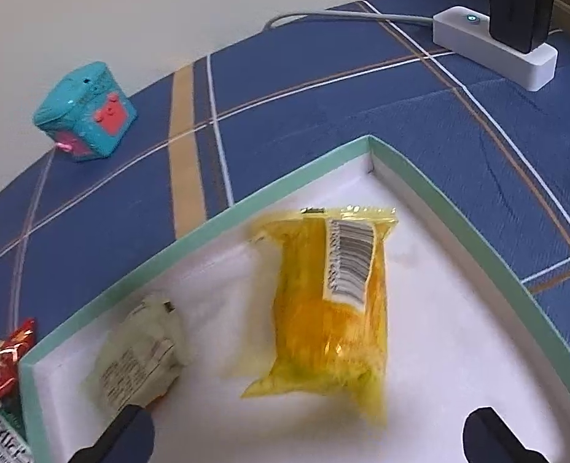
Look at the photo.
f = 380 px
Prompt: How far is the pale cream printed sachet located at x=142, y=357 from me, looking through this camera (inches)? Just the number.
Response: 7.8

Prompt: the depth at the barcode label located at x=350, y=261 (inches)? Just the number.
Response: 6.4

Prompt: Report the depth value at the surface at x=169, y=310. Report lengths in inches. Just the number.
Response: 8.6

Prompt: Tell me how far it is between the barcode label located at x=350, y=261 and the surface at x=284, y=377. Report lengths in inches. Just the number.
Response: 2.4

